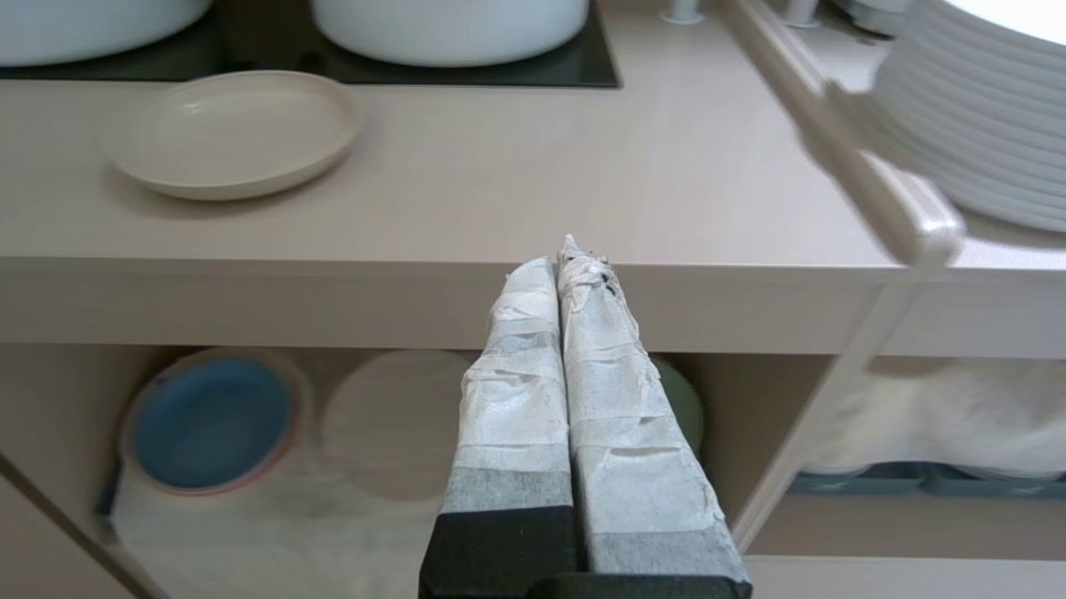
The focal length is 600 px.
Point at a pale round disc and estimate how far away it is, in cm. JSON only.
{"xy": [397, 425], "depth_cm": 80.8}
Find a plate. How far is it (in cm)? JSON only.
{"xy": [235, 133], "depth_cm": 51.9}
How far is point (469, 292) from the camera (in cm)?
42.3
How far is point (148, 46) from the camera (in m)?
0.648
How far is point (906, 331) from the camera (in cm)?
46.7
